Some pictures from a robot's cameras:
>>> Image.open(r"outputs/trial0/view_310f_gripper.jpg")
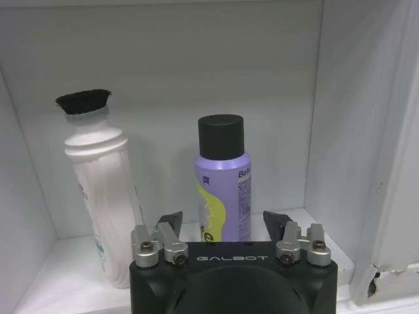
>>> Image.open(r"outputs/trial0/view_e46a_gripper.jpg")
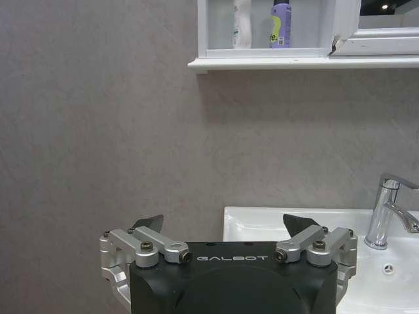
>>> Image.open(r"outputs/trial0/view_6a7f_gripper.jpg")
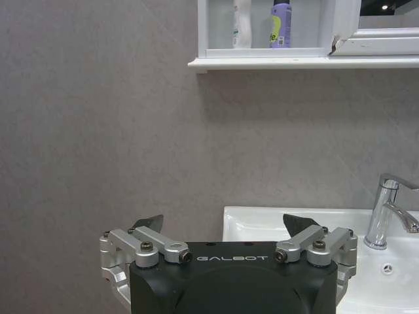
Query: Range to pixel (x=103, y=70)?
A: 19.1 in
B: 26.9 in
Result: B: 26.9 in
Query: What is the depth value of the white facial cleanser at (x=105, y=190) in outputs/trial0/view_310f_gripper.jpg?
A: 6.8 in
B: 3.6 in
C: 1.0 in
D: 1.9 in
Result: A: 6.8 in
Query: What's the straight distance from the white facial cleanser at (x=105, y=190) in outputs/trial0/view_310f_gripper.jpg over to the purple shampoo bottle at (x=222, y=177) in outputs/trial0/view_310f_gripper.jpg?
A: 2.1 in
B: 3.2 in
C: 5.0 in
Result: B: 3.2 in
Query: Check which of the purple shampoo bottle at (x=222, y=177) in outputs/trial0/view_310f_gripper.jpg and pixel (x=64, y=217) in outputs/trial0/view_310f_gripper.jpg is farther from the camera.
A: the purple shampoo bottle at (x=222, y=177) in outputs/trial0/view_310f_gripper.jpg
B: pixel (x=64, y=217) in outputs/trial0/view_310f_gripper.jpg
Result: B: pixel (x=64, y=217) in outputs/trial0/view_310f_gripper.jpg
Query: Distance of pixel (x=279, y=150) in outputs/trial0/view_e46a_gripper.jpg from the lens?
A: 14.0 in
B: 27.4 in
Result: B: 27.4 in
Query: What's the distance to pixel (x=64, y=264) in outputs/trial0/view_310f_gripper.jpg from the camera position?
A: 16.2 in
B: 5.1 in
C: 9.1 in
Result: C: 9.1 in
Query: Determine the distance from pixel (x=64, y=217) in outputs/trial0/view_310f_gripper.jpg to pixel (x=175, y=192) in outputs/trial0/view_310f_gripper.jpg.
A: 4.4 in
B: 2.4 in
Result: A: 4.4 in
